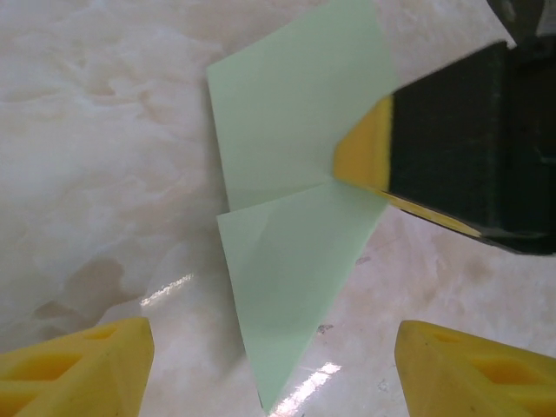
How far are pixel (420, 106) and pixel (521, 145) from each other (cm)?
2.9
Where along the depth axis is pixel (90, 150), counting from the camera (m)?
0.175
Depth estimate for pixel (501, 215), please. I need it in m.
0.092
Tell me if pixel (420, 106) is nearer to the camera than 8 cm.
no
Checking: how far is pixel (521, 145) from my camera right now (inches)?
3.6
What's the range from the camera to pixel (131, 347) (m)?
0.082
